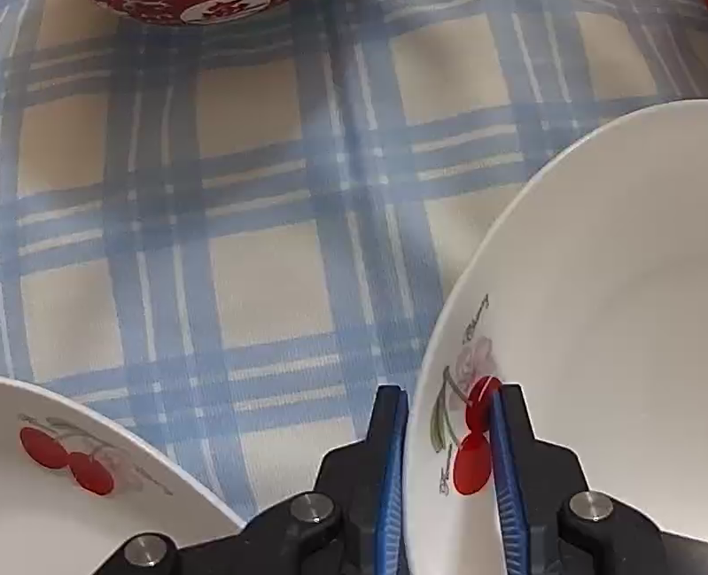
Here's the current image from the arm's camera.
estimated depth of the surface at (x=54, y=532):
13 centimetres
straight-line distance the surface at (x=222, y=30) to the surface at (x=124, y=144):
4 centimetres
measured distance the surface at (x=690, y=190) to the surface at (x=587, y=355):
5 centimetres
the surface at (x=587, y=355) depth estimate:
13 centimetres
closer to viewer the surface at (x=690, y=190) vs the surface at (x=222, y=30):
the surface at (x=690, y=190)
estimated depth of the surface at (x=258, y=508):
13 centimetres
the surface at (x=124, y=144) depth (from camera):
14 centimetres
